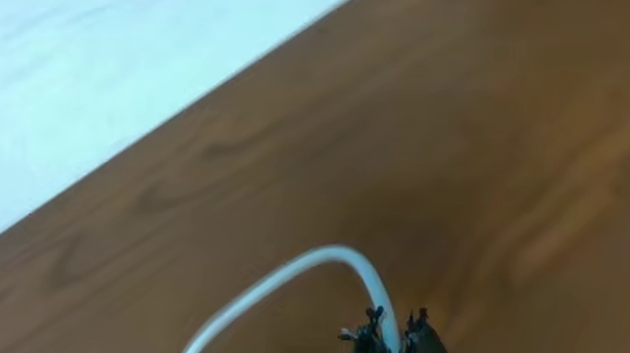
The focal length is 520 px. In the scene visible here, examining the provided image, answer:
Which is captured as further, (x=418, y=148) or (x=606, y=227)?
(x=418, y=148)

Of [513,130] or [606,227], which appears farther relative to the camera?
[513,130]

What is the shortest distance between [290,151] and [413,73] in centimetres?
13.7

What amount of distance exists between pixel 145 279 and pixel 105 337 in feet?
0.169

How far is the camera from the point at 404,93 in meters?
0.474

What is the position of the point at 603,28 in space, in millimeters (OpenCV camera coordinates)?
(261, -135, 445)

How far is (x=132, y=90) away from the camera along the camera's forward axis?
19.95 inches

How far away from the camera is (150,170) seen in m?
0.515

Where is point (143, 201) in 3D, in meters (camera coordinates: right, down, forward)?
(-0.152, 0.023, 0.495)

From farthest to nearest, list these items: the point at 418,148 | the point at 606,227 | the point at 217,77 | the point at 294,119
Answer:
the point at 217,77, the point at 294,119, the point at 418,148, the point at 606,227

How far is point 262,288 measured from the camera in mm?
404

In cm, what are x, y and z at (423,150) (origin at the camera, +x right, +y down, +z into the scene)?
(9.2, -2.2, 43.2)

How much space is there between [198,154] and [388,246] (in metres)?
0.214

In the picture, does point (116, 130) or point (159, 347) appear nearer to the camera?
point (159, 347)

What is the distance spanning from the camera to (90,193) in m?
0.523

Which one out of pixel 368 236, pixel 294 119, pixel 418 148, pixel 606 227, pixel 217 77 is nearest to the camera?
pixel 606 227

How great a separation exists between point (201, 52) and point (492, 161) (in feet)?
0.960

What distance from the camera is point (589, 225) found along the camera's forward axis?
348 mm

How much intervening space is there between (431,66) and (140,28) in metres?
0.259

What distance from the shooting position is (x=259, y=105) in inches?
20.54

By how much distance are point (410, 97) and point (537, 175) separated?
139mm

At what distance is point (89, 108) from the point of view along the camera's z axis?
1.623 feet

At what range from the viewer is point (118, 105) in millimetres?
508
